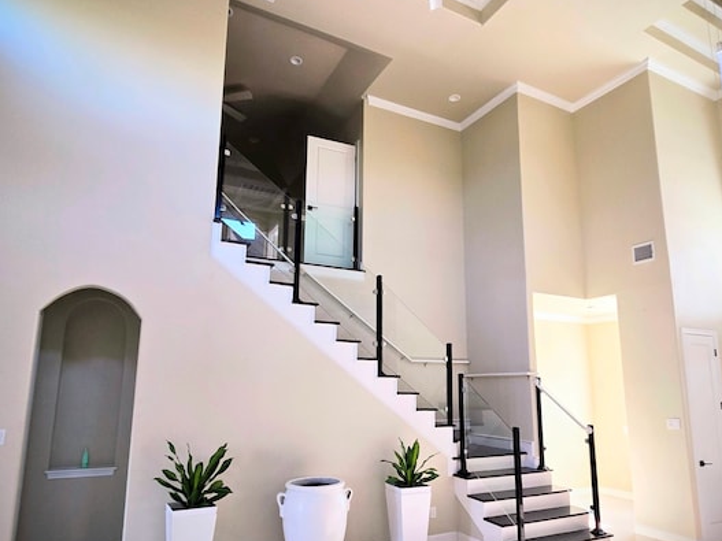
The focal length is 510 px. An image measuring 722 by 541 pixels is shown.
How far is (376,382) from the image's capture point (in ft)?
17.0

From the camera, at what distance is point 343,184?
727 centimetres

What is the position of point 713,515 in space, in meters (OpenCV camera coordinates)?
(3.70, 2.57, 5.39)

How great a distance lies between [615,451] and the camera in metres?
7.64

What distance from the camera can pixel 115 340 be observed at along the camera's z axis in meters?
5.33

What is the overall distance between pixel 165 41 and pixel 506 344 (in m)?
5.24

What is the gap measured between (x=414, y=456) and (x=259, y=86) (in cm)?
562

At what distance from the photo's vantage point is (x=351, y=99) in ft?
24.5

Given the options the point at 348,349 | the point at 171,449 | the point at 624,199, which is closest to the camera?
the point at 171,449

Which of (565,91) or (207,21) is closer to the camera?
(207,21)

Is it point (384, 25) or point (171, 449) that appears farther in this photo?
point (384, 25)

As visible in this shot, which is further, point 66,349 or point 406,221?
point 406,221

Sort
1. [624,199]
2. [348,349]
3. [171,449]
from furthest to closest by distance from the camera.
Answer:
[624,199], [348,349], [171,449]

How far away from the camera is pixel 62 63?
4.49 metres

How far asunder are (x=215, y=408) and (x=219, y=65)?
3.35m

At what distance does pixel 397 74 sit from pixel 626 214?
11.4 feet

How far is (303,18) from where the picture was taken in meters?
5.81

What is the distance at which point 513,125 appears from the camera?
271 inches

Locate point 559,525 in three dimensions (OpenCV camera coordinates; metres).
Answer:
(1.93, 2.47, 5.01)

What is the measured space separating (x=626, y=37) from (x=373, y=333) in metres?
4.57

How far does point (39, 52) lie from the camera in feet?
14.5

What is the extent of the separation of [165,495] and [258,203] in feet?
9.45

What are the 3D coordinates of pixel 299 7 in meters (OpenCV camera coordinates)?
(-0.69, -2.94, 5.61)
